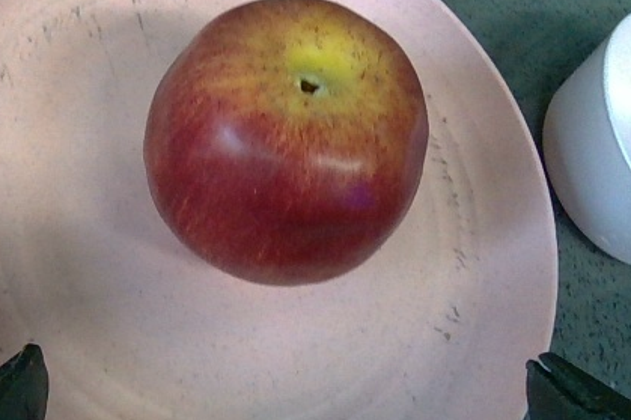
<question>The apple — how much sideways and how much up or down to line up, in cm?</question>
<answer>right 0.4 centimetres; up 2.0 centimetres</answer>
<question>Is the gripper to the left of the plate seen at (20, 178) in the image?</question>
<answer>no</answer>
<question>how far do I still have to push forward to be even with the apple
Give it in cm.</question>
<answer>approx. 5.8 centimetres</answer>
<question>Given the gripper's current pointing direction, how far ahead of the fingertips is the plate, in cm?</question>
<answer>approx. 9.9 centimetres</answer>
